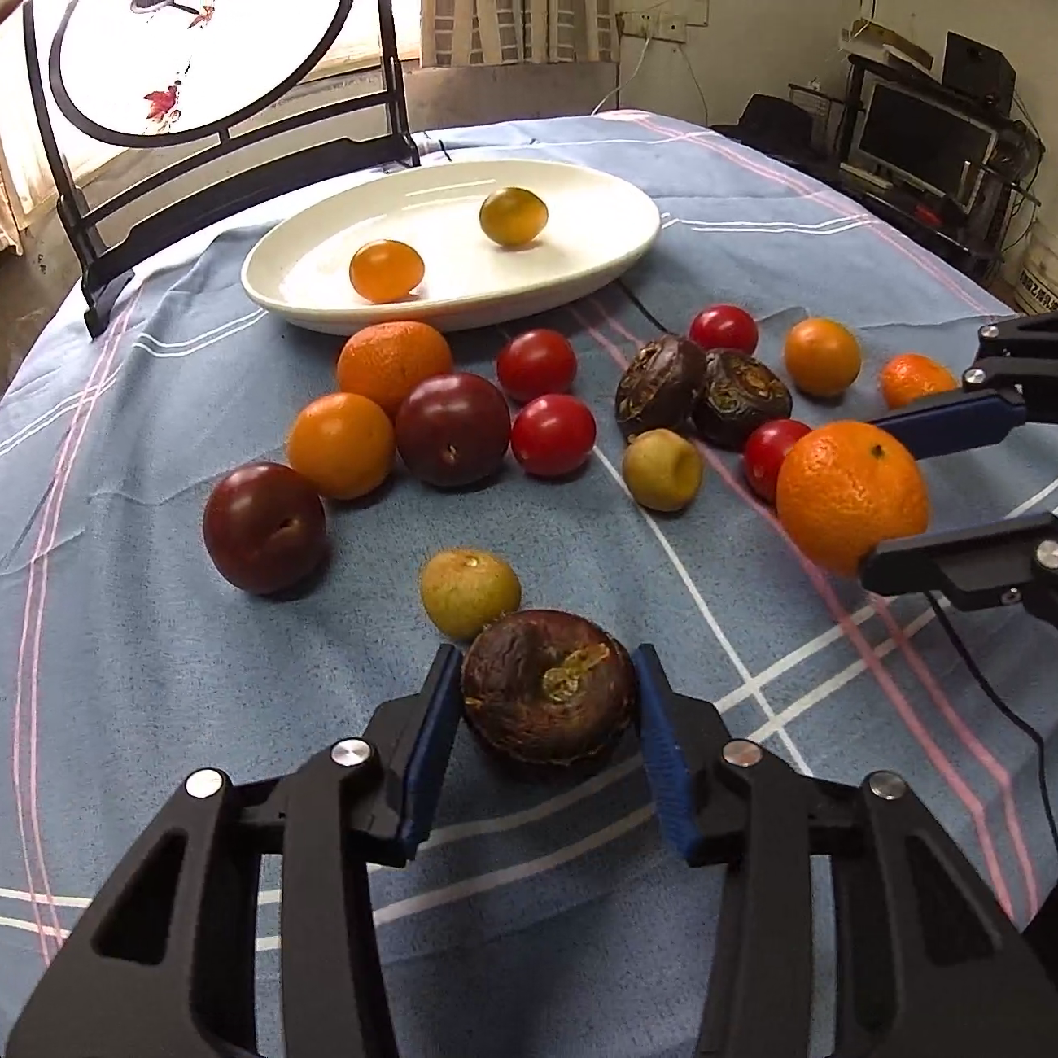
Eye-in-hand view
how far and which way, in camera directions (left/right, up/down, forward/back), is the orange fruit at (852, 490) from the white plate at (603, 222)?
(A) right by 33 mm; down by 198 mm; back by 184 mm
(B) left by 33 mm; up by 198 mm; back by 184 mm
(C) left by 33 mm; down by 198 mm; back by 184 mm
(D) right by 33 mm; up by 198 mm; back by 184 mm
-> (A) right by 33 mm; down by 198 mm; back by 184 mm
In this image, would the orange fruit at (852, 490) be right or left of the red tomato at (553, 431)?
(A) left
(B) right
-> (B) right
Pretend the robot grabs the red tomato at (553, 431) and brings it to the dark brown fruit at (744, 395). Does the gripper carry it left or right in the frame?
(A) right
(B) left
-> (A) right
Can you tell whether the dark brown fruit at (744, 395) is farther from the camera or closer to it than the orange fruit at (852, 490)?
(A) farther
(B) closer
-> (A) farther
